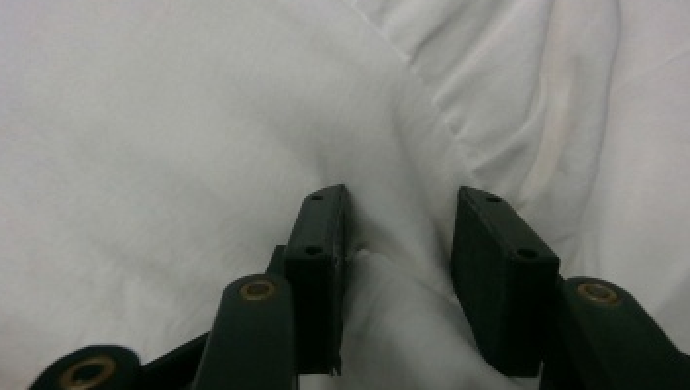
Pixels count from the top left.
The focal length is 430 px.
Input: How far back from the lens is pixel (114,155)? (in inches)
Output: 5.4 in
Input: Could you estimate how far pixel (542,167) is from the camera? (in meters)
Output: 0.115 m
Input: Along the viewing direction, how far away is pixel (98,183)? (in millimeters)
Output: 135 mm
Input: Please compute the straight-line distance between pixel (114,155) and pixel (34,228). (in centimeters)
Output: 3.2 cm
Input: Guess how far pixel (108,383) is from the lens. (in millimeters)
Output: 55 mm
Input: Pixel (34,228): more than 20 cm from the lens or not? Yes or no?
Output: No
